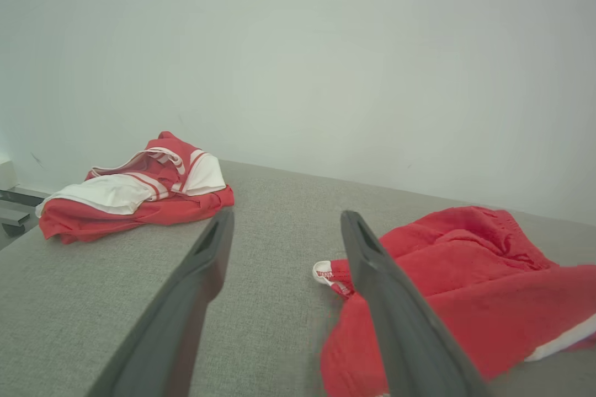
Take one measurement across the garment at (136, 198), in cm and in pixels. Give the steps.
Actual size ~ 20.6 cm
Edge pixels: (61, 237), (216, 159)
Size in pixels = sqrt((216 - 61)**2 + (237 - 159)**2) = 174 px
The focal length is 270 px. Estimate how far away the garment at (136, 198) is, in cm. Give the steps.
Distance = focal length * actual size / size in pixels = 270 * 20.6 / 174 = 32.0 cm
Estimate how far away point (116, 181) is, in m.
0.317
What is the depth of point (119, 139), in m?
0.722
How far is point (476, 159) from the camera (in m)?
0.641
